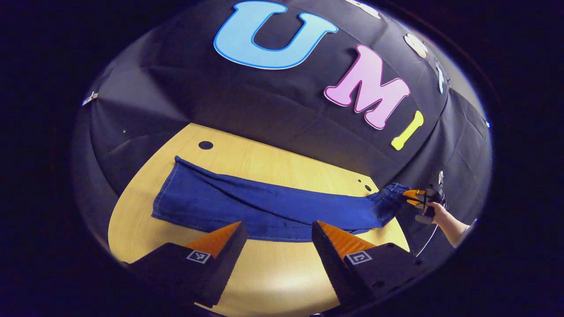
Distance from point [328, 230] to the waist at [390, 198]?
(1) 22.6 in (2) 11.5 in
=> 1
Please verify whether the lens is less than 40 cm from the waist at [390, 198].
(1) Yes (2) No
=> 2
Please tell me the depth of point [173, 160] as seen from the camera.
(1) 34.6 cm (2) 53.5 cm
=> 1
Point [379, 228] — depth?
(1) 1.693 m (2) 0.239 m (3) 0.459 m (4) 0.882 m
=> 3
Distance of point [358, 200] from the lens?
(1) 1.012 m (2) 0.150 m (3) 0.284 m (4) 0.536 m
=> 4
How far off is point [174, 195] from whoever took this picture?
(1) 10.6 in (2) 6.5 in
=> 1
